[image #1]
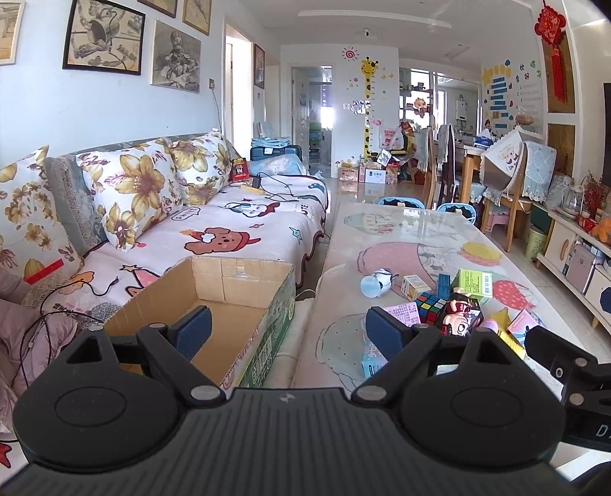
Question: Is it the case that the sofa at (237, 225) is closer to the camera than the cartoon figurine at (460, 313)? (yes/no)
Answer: no

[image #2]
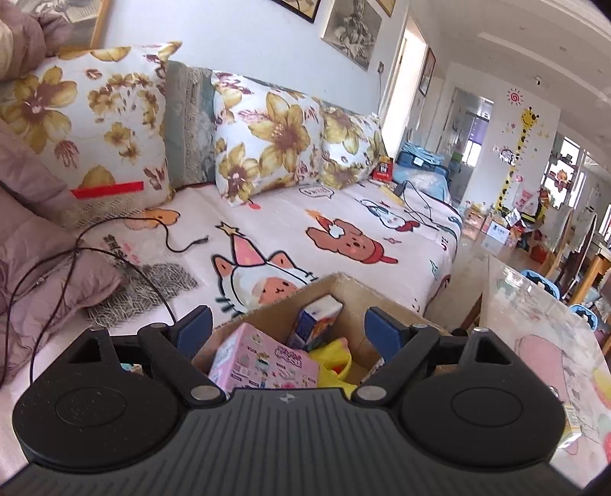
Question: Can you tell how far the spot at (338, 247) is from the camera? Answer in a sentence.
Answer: The distance between the lens and the spot at (338, 247) is 0.78 meters.

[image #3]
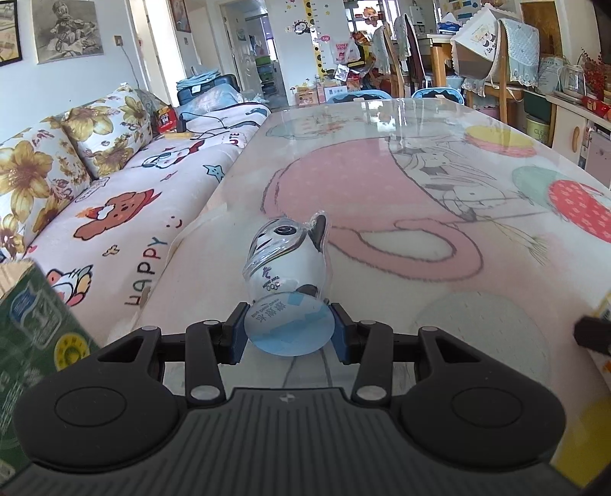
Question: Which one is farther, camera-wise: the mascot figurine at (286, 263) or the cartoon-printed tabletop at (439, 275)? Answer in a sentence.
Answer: Ranking the mascot figurine at (286, 263) and the cartoon-printed tabletop at (439, 275) by depth, the farther comes out as the cartoon-printed tabletop.

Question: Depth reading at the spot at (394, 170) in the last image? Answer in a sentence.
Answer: The camera's distance to the spot at (394, 170) in the last image comes out to 0.34 meters.

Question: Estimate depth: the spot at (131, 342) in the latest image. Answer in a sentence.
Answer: By my estimate, the spot at (131, 342) in the latest image is 0.08 meters from the camera.

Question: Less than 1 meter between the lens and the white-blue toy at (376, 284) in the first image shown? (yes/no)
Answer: yes

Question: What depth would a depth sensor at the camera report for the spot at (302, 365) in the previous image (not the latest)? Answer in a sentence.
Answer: The distance between the lens and the spot at (302, 365) in the previous image (not the latest) is 0.19 meters.

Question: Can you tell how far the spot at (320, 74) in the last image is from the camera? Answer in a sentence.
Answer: The spot at (320, 74) in the last image is at a depth of 3.49 meters.

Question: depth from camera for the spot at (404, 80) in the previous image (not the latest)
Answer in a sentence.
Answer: From the lens, the spot at (404, 80) in the previous image (not the latest) is about 2.45 meters away.

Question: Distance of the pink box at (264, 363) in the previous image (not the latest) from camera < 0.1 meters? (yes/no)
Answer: no

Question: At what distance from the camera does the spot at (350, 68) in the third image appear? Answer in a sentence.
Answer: Relative to the camera, the spot at (350, 68) in the third image sits at a depth of 3.34 meters.

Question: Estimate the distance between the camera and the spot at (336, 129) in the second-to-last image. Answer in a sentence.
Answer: Seen from the camera, the spot at (336, 129) in the second-to-last image lies at a depth of 1.14 meters.

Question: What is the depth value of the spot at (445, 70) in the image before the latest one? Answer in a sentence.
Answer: The spot at (445, 70) in the image before the latest one is at a depth of 3.11 meters.

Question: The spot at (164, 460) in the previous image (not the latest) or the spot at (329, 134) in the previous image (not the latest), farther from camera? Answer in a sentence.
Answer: Between the spot at (164, 460) in the previous image (not the latest) and the spot at (329, 134) in the previous image (not the latest), the object deeper in the scene is the spot at (329, 134) in the previous image (not the latest).

